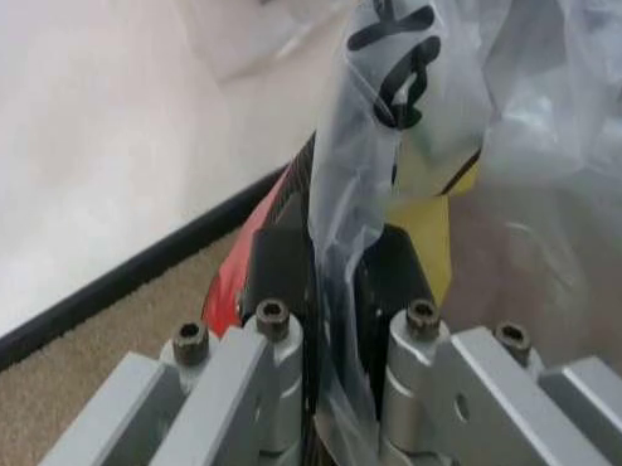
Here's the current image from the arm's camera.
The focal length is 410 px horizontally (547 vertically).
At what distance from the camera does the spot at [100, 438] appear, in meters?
0.063 m

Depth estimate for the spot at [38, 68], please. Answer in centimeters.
32.1 cm

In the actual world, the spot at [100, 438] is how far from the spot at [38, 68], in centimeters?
34.6 cm

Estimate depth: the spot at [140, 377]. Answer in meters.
0.074 m

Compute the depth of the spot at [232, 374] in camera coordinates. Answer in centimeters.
7.3 cm

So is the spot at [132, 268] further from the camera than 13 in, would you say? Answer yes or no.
yes

